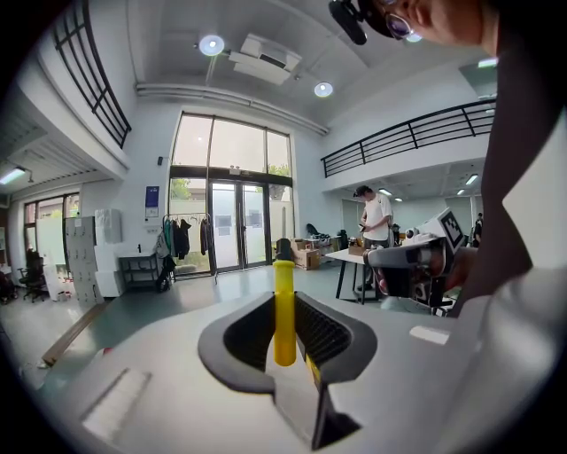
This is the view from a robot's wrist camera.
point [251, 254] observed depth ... 365 centimeters
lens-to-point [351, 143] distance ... 368 centimeters
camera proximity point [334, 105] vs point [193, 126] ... point [193, 126]
